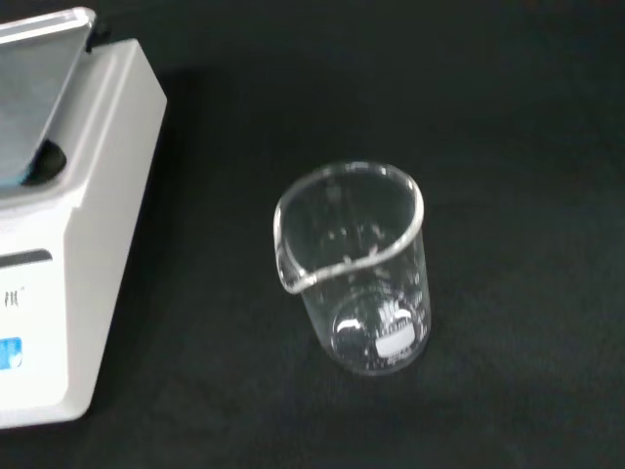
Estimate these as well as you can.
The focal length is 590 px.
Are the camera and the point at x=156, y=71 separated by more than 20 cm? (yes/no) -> Yes
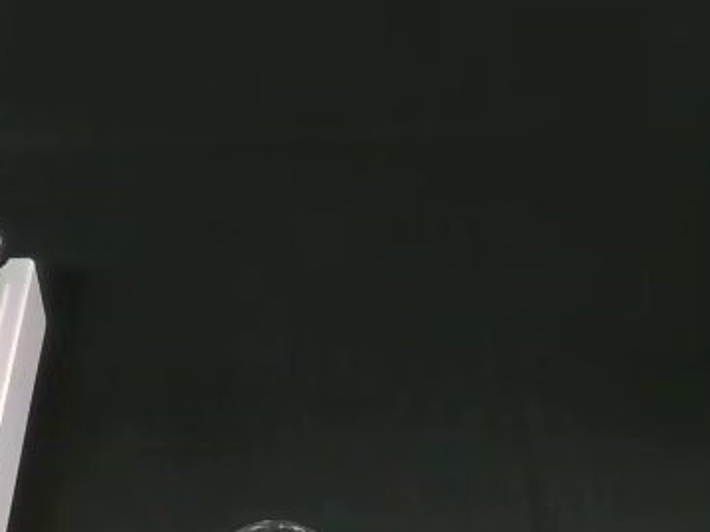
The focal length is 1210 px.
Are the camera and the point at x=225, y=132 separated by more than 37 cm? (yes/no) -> Yes
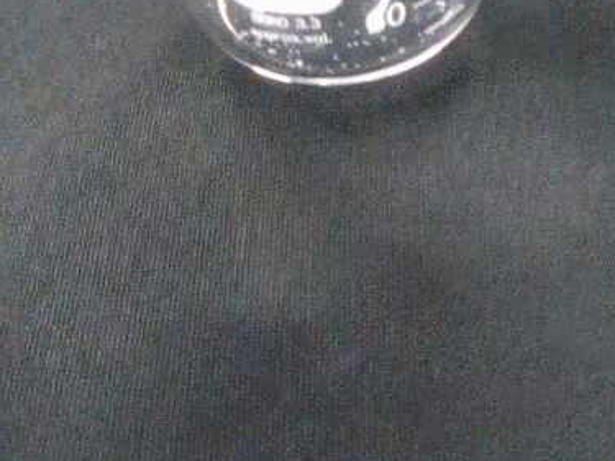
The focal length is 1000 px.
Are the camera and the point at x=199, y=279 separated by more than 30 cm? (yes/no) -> No
